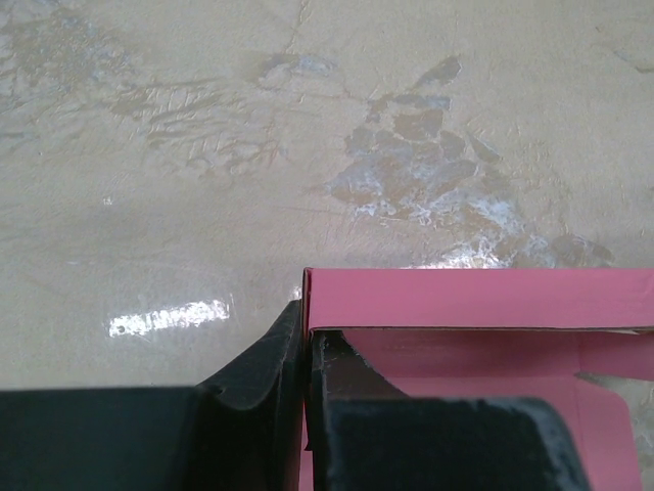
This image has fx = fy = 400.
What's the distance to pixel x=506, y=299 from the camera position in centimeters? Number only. 10.8
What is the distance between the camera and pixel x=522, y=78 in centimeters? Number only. 23.7
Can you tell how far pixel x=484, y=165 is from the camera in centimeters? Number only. 22.1
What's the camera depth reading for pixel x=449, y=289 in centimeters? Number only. 11.1
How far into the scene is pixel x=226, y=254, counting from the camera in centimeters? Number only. 20.0
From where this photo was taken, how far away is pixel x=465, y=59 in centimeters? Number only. 23.8
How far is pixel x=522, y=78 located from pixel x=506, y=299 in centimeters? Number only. 18.6
